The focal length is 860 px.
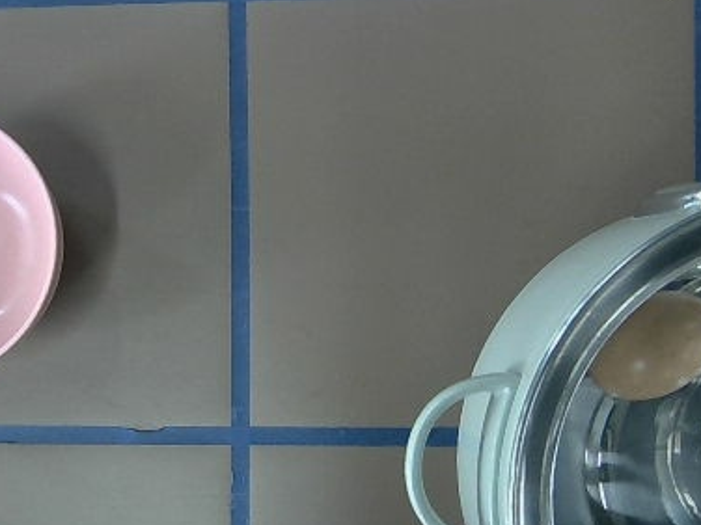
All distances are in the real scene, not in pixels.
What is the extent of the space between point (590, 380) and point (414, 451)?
120 mm

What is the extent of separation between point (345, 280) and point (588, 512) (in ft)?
0.537

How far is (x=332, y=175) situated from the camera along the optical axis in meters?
0.459

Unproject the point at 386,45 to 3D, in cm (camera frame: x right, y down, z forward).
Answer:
(1.9, -11.5, 46.4)

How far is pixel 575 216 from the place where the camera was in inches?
18.05

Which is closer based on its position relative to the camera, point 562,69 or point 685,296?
point 685,296

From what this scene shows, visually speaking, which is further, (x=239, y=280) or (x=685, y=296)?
(x=239, y=280)

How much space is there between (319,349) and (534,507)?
164 mm

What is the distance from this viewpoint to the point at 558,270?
393mm

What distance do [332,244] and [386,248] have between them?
2.8 centimetres

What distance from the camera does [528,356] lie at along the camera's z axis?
0.338m

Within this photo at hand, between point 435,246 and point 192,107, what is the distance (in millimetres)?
149

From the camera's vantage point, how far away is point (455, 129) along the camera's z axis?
461mm

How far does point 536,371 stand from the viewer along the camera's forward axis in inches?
12.68

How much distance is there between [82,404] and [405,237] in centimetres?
19.4

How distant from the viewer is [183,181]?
45.9cm

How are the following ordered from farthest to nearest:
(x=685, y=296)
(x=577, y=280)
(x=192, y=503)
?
(x=192, y=503) > (x=685, y=296) > (x=577, y=280)

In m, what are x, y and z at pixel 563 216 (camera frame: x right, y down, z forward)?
(0.110, -0.023, 0.458)

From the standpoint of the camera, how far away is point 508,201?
45.9 cm

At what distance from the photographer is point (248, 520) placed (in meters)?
0.447

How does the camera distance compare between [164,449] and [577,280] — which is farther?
[164,449]

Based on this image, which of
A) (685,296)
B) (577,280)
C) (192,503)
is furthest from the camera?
(192,503)

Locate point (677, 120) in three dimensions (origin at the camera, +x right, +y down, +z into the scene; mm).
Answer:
(168, -73, 462)
